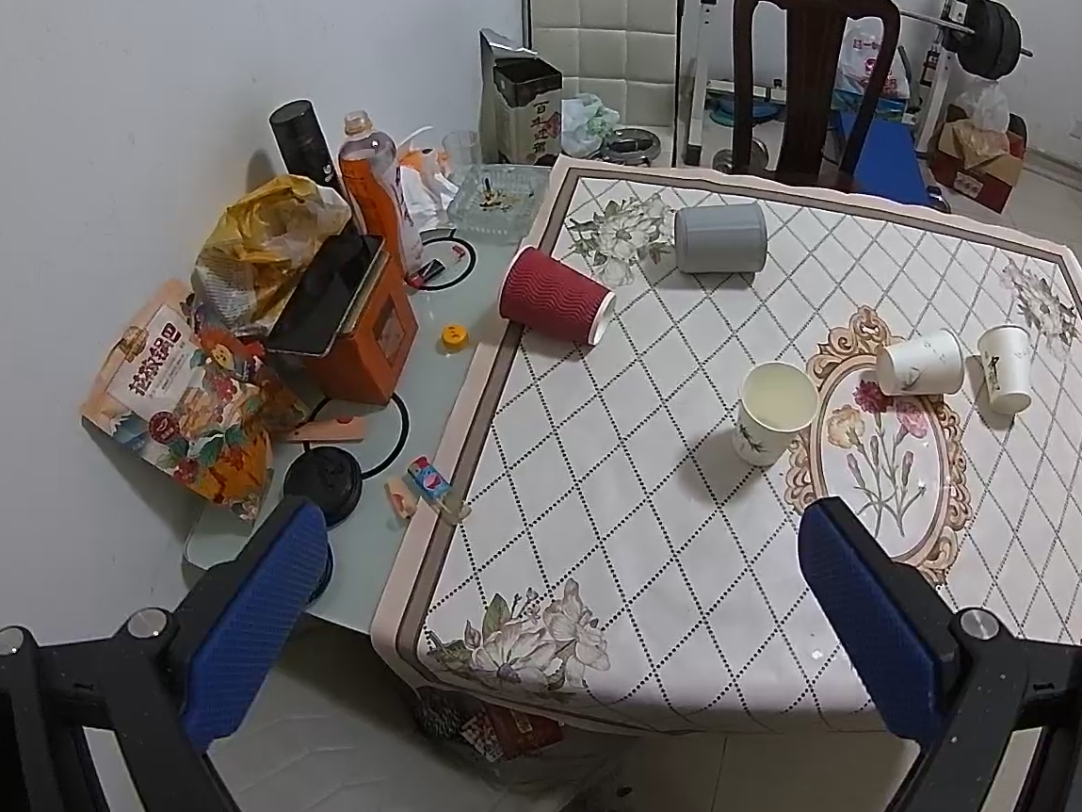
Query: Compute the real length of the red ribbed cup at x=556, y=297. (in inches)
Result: 4.6 in
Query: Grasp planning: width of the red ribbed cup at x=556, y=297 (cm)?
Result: 8.0 cm
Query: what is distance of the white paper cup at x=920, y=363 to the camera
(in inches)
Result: 21.1 in
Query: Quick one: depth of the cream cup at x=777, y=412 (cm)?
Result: 47.8 cm
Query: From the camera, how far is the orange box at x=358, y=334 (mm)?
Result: 537 mm
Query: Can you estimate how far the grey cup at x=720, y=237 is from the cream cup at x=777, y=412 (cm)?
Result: 25.4 cm
